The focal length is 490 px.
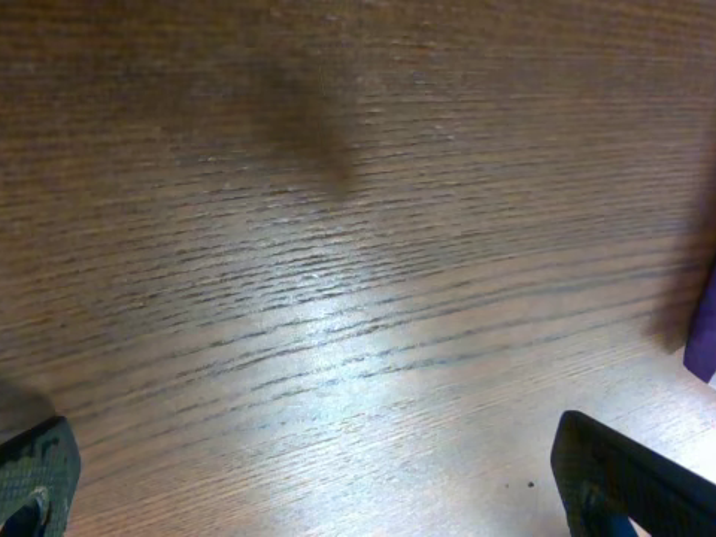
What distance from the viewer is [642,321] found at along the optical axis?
0.207m

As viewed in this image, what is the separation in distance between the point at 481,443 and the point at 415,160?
12.8 cm

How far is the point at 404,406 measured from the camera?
0.151m

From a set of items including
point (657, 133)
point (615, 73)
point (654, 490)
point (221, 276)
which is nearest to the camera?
point (654, 490)

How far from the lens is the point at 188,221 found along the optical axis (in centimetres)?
8.7

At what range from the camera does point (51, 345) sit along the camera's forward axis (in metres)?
0.085

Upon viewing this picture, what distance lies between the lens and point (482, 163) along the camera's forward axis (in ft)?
0.387

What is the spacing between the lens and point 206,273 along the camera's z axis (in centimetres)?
9.4

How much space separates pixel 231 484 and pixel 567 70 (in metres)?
0.135

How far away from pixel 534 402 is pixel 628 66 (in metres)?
0.123

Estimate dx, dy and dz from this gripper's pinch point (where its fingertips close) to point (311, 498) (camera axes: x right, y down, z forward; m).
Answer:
(-0.006, 0.039, 0.056)

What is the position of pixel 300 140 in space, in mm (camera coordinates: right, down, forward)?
(-11, -24, 91)

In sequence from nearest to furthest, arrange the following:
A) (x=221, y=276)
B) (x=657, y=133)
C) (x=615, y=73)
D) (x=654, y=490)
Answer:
(x=654, y=490) → (x=221, y=276) → (x=615, y=73) → (x=657, y=133)

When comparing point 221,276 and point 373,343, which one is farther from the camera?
point 373,343

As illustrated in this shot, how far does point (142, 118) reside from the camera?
75mm

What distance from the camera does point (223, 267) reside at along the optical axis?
0.095m

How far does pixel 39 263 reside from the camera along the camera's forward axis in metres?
0.077

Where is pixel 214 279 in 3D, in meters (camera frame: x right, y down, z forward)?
(-0.029, 0.002, 0.096)

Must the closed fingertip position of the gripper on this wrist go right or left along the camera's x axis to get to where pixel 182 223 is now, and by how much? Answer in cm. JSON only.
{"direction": "left", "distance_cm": 2.3}

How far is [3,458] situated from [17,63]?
0.194ft

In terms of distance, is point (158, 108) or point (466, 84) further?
point (466, 84)

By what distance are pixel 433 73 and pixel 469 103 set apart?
0.013 metres

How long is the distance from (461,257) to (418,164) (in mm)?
33

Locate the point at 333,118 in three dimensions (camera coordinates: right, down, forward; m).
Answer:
(-0.005, -0.029, 0.092)

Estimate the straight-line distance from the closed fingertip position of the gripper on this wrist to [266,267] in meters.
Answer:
0.036

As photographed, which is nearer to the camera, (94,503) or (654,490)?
(654,490)

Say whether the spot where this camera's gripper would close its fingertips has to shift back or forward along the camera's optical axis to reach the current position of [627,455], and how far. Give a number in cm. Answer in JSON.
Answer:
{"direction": "back", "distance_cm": 1.7}
